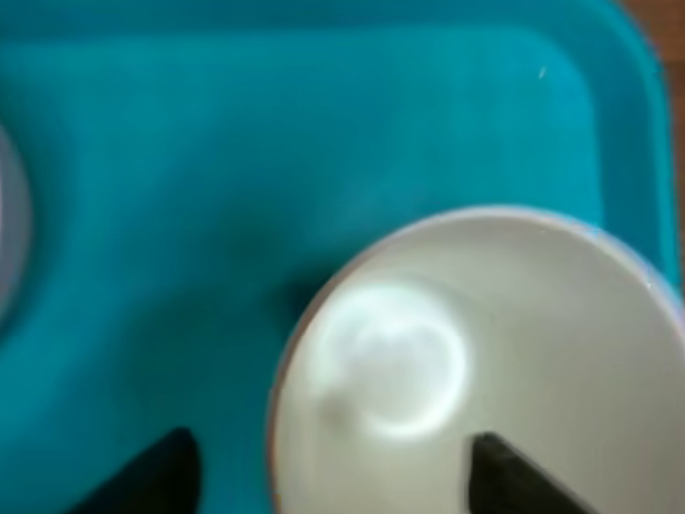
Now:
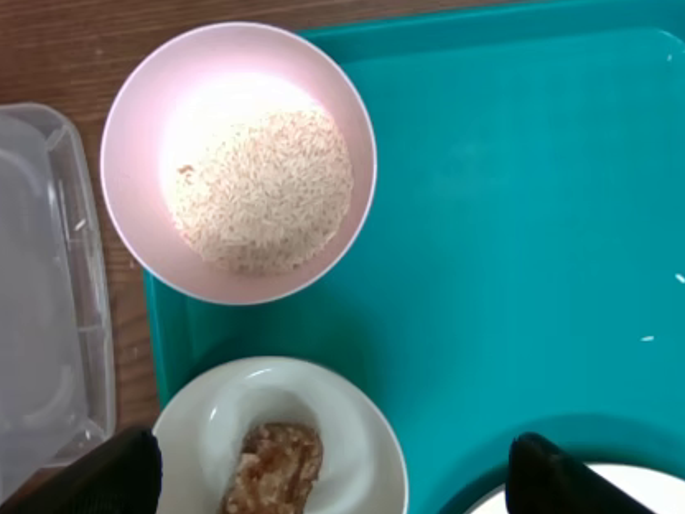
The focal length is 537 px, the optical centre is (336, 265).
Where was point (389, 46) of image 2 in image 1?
[105, 16]
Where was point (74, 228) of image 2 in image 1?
out of view
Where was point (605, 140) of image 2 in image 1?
[449, 189]
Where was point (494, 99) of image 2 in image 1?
[280, 115]
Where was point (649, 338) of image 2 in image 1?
hidden
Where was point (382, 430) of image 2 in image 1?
out of view
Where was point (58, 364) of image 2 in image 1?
out of view
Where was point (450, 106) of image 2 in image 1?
[208, 120]
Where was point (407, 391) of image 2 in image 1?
out of view
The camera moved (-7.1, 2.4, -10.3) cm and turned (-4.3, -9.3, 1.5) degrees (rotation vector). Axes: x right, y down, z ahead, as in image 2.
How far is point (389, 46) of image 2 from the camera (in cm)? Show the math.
Match in image 1: (105, 16)
Lens distortion: small
Corrected for the turn = (105, 16) rotated by (4.3, 9.3, -1.5) degrees = (189, -14)
Shift in x = 189 - 389 = -200 px
Pixels from centre = 189 - 336 = -147 px
Depth = (focal length * move right - pixels from centre * move ahead) / shift = (537 * (-7.1) - (-147) * (-10.3)) / (-200) = (-3812.7 - 1514.1) / (-200) = -5326.8 / (-200) = 26.6 cm
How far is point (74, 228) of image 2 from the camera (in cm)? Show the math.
Match in image 1: out of view, so can't triangulate
Depth ≈ 27.9 cm
